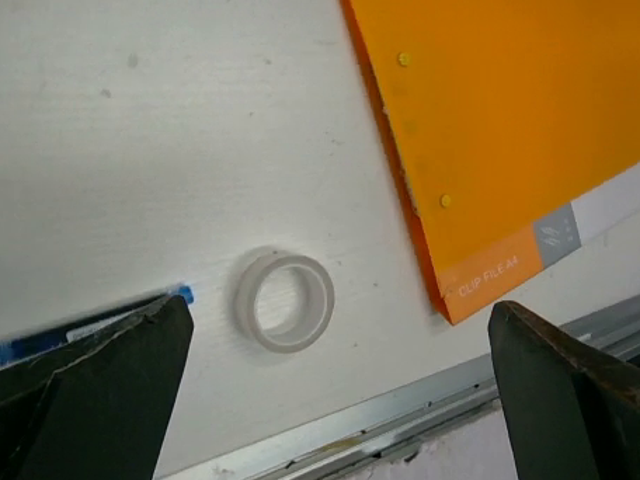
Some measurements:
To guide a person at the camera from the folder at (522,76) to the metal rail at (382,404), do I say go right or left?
Left.
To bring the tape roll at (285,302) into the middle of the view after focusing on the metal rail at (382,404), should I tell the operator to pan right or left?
Left.
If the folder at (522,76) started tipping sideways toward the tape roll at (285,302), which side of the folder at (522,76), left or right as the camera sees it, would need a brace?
Left.
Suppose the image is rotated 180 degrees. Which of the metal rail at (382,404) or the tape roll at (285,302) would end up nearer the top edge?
The metal rail.
